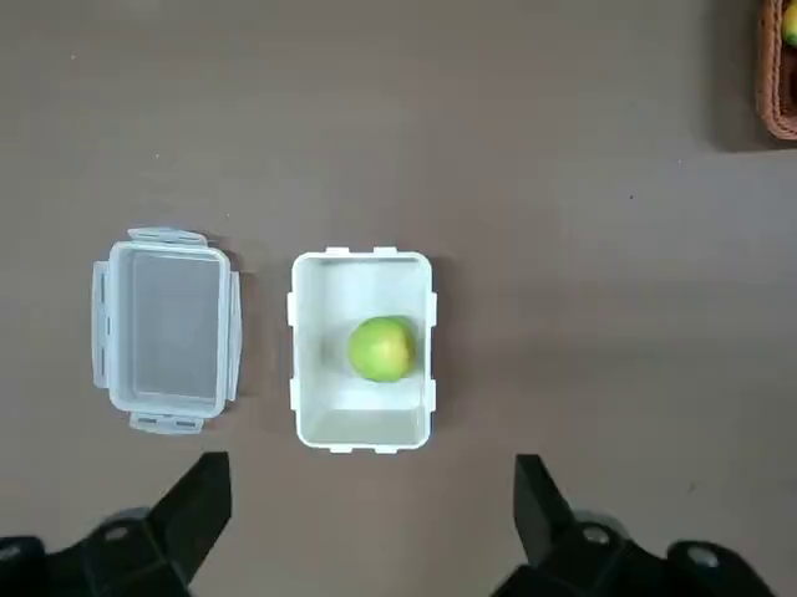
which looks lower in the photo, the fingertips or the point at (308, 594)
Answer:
The point at (308, 594).
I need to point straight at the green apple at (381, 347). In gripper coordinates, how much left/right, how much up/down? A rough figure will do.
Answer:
2 cm left, then 5 cm down.
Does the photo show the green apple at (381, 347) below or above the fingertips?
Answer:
Above.
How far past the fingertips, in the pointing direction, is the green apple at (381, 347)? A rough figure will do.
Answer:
40 cm.
